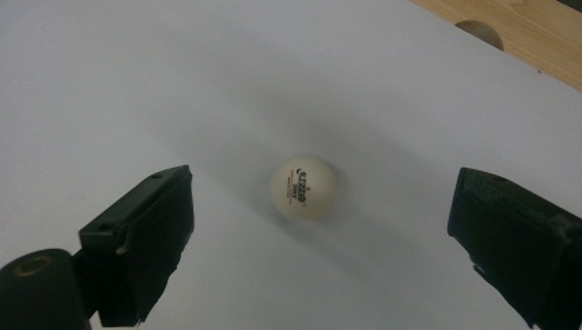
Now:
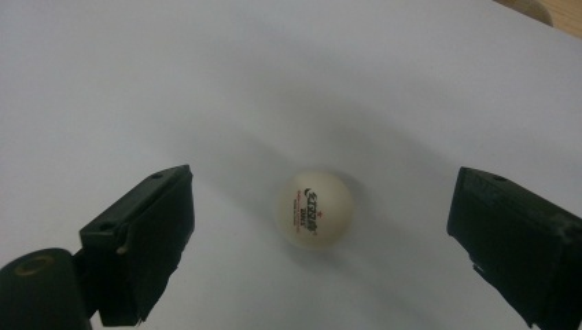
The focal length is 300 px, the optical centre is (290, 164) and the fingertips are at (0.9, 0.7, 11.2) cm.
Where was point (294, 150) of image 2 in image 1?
[286, 142]
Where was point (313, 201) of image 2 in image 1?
[303, 178]
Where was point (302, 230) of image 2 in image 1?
[294, 201]
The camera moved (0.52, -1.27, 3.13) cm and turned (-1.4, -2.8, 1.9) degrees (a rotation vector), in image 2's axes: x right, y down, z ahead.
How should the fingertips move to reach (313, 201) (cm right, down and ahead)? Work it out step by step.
Match in image 1: (303, 178)
Lens distortion: small
With the camera's turn undone = (303, 178) rotated by (1.4, 2.8, -1.9) degrees = (318, 170)
Shift in y = 170 - 201 = -31 px
Pixels from centre = 170 - 164 = 6 px
Depth = (focal length × move down - pixels from centre × move ahead) / shift = (300 × (-1.27) - 6 × 3.13) / (-31) = (-381 - 18.78) / (-31) = -399.78 / (-31) = 12.9 cm
Right of the camera = (x - centre x) × depth / focal length = (313 - 290) × 12.9 / 300 = 1.0 cm
Down from the camera = (y - centre y) × depth / focal length = (201 - 164) × 12.9 / 300 = 1.6 cm
Offset = (right, down, depth) - fingertips = (1.0, 1.6, 12.9) - (0.9, 0.7, 11.2) = (0.1, 0.9, 1.7) cm
Between the fingers? maybe
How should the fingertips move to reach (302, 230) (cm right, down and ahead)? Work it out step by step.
Match in image 1: (294, 201)
Lens distortion: small
With the camera's turn undone = (294, 201) rotated by (1.4, 2.8, -1.9) degrees = (310, 193)
Shift in y = 193 - 230 = -37 px
Pixels from centre = 193 - 164 = 29 px
Depth = (focal length × move down - pixels from centre × move ahead) / shift = (300 × (-1.27) - 29 × 3.13) / (-37) = (-381 - 90.77) / (-37) = -471.77 / (-37) = 12.8 cm
Right of the camera = (x - centre x) × depth / focal length = (302 - 290) × 12.8 / 300 = 0.5 cm
Down from the camera = (y - centre y) × depth / focal length = (230 - 164) × 12.8 / 300 = 2.8 cm
Offset = (right, down, depth) - fingertips = (0.5, 2.8, 12.8) - (0.9, 0.7, 11.2) = (-0.4, 2.1, 1.6) cm
Between the fingers? no
